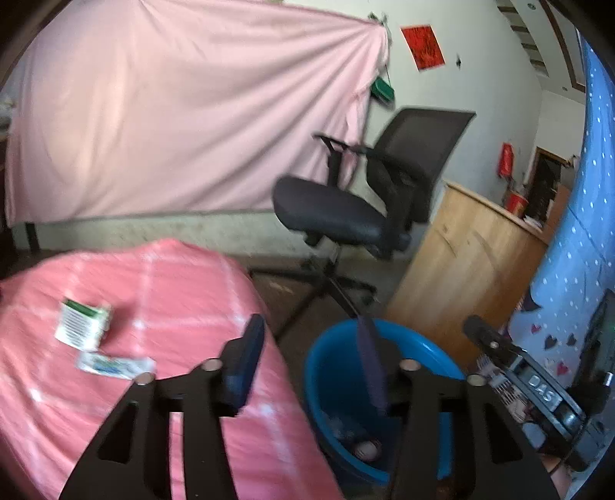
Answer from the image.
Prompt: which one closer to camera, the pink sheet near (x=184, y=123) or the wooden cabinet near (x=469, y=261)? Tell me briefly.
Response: The wooden cabinet.

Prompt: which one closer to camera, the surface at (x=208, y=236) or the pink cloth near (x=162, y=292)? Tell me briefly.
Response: The pink cloth near (x=162, y=292).

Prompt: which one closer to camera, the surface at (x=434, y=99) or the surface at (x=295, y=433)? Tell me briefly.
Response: The surface at (x=295, y=433).

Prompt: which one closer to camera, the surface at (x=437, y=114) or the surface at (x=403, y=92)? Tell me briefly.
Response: The surface at (x=437, y=114).

